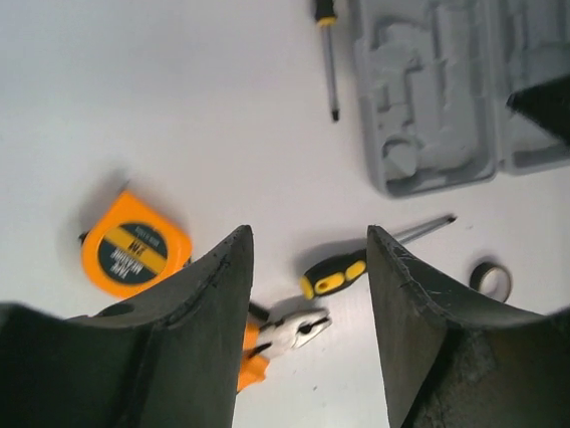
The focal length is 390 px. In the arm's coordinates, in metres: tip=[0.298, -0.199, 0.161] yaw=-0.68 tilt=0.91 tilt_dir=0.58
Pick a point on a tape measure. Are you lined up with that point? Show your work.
Tape measure: at (134, 247)
Where the gripper would land if lowered vertically: (239, 208)
Gap right in the image ≈ -0.070 m
Gap up in the image ≈ -0.020 m
Image right, in the arm's axes = (cos(yaw), sin(yaw)) = (cos(-0.68), sin(-0.68)) = (0.778, -0.629)
Image up, in the arm's axes = (-sin(yaw), cos(yaw)) = (0.629, 0.778)
Move = gap right * image right + gap up * image up = -0.070 * (0.778, -0.629) + (-0.020) * (0.629, 0.778) = (-0.067, 0.028) m
Target = tip + move = (0.298, -0.199) + (-0.067, 0.028) = (0.231, -0.171) m
Distance to move = sqrt((-0.067)^2 + 0.028^2) = 0.073 m
Lined up (within 0.02 m)? 0.073 >= 0.02, so no
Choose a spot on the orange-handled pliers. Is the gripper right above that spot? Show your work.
Orange-handled pliers: at (268, 342)
Where the gripper would land if lowered vertically: (239, 208)
Gap right in the image ≈ 0.017 m
Gap up in the image ≈ -0.097 m
Image right, in the arm's axes = (cos(yaw), sin(yaw)) = (cos(-0.68), sin(-0.68)) = (0.778, -0.629)
Image up, in the arm's axes = (-sin(yaw), cos(yaw)) = (0.629, 0.778)
Move = gap right * image right + gap up * image up = 0.017 * (0.778, -0.629) + (-0.097) * (0.629, 0.778) = (-0.048, -0.086) m
Target = tip + move = (0.298, -0.199) + (-0.048, -0.086) = (0.250, -0.285) m
Distance to move = sqrt((-0.048)^2 + (-0.086)^2) = 0.098 m
Lined up (within 0.02 m)? 0.098 >= 0.02, so no
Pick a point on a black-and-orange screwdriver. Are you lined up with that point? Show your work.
Black-and-orange screwdriver: at (335, 272)
Where the gripper would land if lowered vertically: (239, 208)
Gap right in the image ≈ 0.067 m
Gap up in the image ≈ -0.049 m
Image right, in the arm's axes = (cos(yaw), sin(yaw)) = (cos(-0.68), sin(-0.68)) = (0.778, -0.629)
Image up, in the arm's axes = (-sin(yaw), cos(yaw)) = (0.629, 0.778)
Move = gap right * image right + gap up * image up = 0.067 * (0.778, -0.629) + (-0.049) * (0.629, 0.778) = (0.021, -0.080) m
Target = tip + move = (0.298, -0.199) + (0.021, -0.080) = (0.319, -0.279) m
Distance to move = sqrt(0.021^2 + (-0.080)^2) = 0.083 m
Lined up (within 0.02 m)? 0.083 >= 0.02, so no
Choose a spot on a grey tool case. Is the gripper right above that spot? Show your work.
Grey tool case: at (460, 28)
Where the gripper would land if lowered vertically: (239, 208)
Gap right in the image ≈ 0.191 m
Gap up in the image ≈ 0.149 m
Image right, in the arm's axes = (cos(yaw), sin(yaw)) = (cos(-0.68), sin(-0.68)) = (0.778, -0.629)
Image up, in the arm's axes = (-sin(yaw), cos(yaw)) = (0.629, 0.778)
Move = gap right * image right + gap up * image up = 0.191 * (0.778, -0.629) + 0.149 * (0.629, 0.778) = (0.242, -0.004) m
Target = tip + move = (0.298, -0.199) + (0.242, -0.004) = (0.540, -0.203) m
Distance to move = sqrt(0.242^2 + (-0.004)^2) = 0.242 m
Lined up (within 0.02 m)? 0.242 >= 0.02, so no
